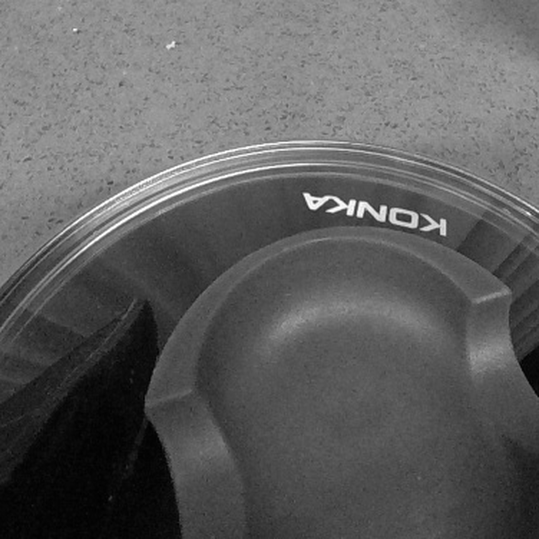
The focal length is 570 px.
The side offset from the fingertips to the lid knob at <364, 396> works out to 0.3 cm left.
